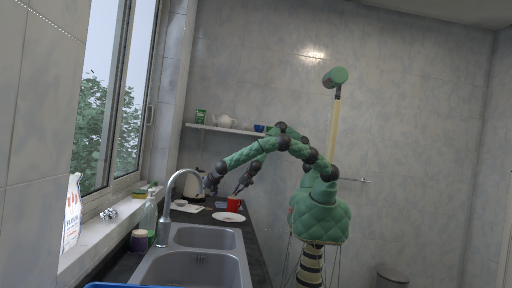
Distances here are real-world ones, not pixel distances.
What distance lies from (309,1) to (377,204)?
1807 mm

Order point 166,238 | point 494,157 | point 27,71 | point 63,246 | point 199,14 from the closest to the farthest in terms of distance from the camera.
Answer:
point 27,71 < point 63,246 < point 166,238 < point 199,14 < point 494,157

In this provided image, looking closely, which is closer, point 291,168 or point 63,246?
point 63,246

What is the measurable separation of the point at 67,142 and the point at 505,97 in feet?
10.086

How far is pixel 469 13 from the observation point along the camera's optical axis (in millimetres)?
2323

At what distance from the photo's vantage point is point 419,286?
8.264 ft

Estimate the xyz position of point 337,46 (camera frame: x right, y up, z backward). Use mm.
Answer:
(683, 817, -2378)

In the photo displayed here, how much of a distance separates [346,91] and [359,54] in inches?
13.12

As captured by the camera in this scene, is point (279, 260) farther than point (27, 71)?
Yes

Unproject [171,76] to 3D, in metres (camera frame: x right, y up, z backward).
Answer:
(-0.545, 0.436, -1.832)

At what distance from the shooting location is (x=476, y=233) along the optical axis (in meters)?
2.471

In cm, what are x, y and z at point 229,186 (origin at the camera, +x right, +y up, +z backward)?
(-21.5, -34.5, -230.3)

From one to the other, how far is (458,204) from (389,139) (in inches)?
34.81

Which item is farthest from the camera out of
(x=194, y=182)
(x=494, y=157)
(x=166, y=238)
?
(x=494, y=157)

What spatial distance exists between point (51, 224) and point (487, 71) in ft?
10.745

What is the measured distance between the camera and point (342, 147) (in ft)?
7.889

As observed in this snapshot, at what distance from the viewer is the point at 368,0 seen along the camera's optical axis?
232.8 centimetres

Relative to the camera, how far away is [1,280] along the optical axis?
475 mm

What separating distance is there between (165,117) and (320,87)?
128.0 cm

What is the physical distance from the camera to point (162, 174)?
184.1 cm

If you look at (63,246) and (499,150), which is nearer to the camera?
(63,246)

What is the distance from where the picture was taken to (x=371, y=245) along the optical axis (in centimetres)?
245.7

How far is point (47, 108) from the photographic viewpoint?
0.537 metres
